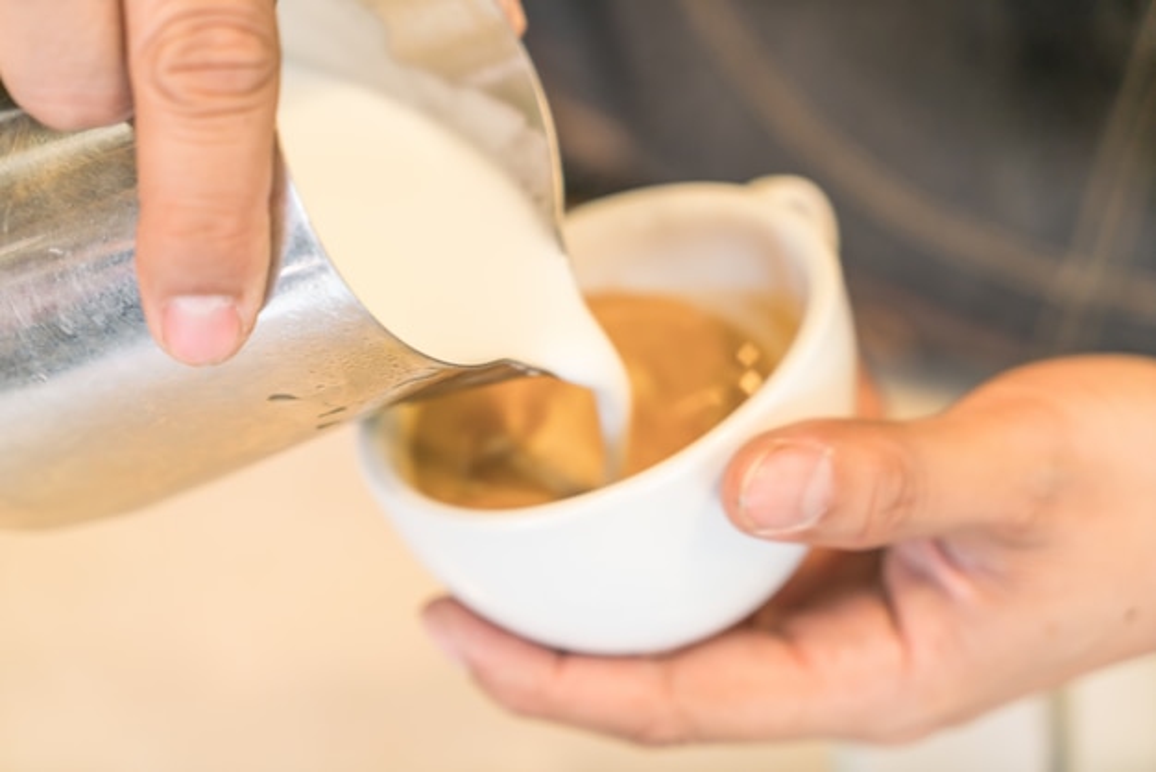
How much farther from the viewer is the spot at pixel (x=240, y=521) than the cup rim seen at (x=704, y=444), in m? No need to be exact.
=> approximately 0.15 m
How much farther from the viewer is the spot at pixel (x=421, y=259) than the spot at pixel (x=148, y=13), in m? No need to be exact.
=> approximately 0.06 m
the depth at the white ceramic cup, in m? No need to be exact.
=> approximately 0.31 m
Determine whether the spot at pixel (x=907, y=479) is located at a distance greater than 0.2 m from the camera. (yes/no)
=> yes
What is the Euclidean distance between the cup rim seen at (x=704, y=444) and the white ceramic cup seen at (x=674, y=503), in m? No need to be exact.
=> approximately 0.01 m
